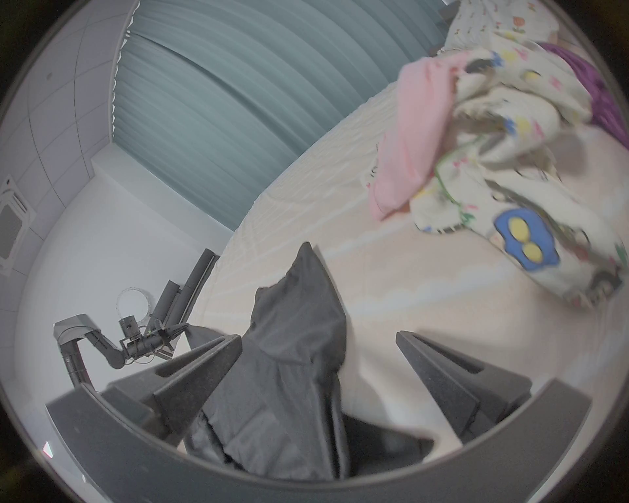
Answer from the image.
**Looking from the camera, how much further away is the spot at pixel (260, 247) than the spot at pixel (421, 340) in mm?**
about 388 mm

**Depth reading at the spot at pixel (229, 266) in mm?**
about 671 mm

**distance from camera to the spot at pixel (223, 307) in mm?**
about 431 mm

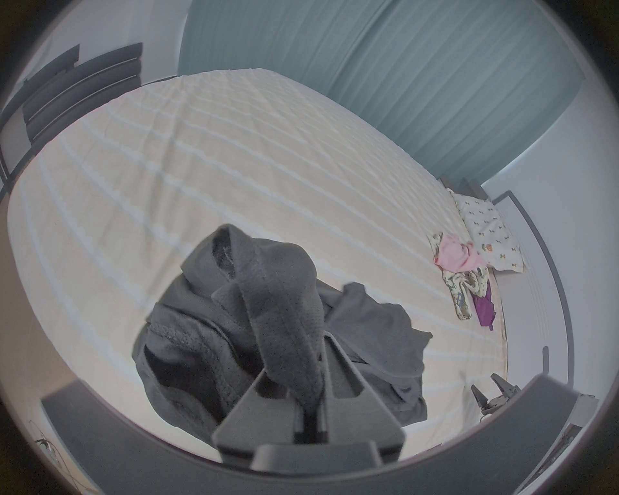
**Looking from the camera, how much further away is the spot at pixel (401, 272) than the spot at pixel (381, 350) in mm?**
about 140 mm

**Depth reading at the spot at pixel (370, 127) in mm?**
about 833 mm

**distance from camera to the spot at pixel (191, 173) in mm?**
about 224 mm

